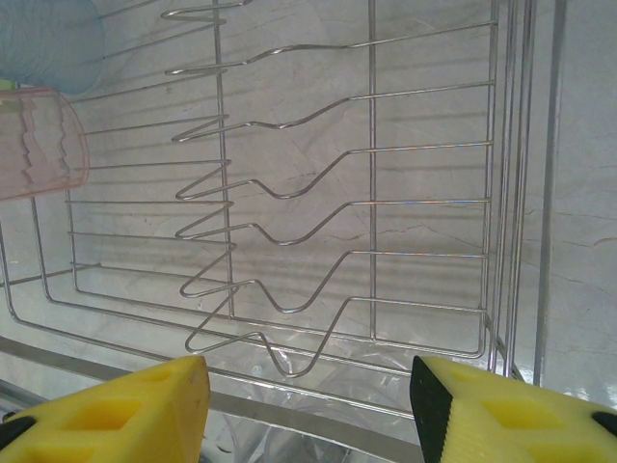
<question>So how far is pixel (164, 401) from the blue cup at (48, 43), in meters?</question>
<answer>0.324 m</answer>
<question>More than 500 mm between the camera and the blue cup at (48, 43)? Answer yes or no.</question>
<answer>no</answer>
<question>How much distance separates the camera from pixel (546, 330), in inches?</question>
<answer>8.6 in</answer>
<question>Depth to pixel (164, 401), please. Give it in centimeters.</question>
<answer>6.8 cm</answer>
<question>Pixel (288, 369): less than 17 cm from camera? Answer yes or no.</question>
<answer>no</answer>
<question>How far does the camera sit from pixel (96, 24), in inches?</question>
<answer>13.0 in</answer>
